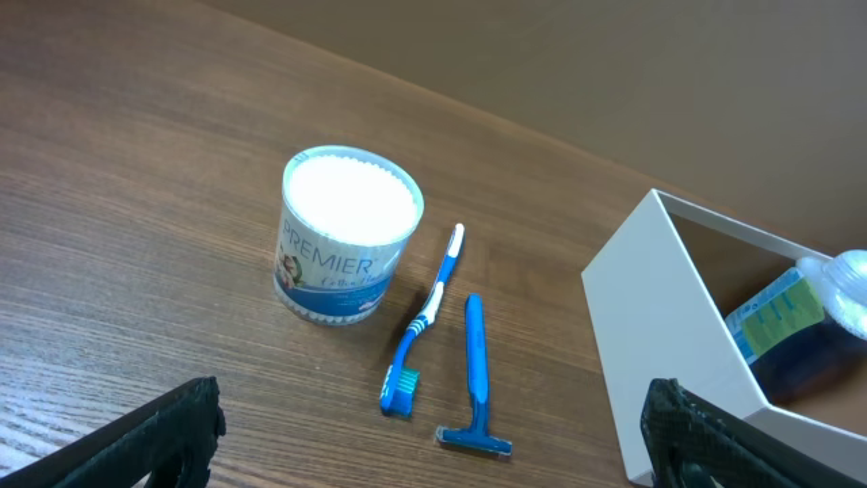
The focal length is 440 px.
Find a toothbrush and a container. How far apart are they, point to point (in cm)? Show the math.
Toothbrush: pixel (401, 377), depth ≈ 25.4 cm
Container: pixel (347, 221), depth ≈ 23.1 cm
Gap across the image ≈ 9.3 cm
Depth gap = 25.4 - 23.1 = 2.3 cm
Distance = sqrt(gap across the image^2 + depth gap^2) = sqrt(9.3^2 + 2.3^2) = 9.6 cm
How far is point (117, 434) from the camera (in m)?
0.068
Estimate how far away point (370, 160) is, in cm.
27.0
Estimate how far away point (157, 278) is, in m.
0.256
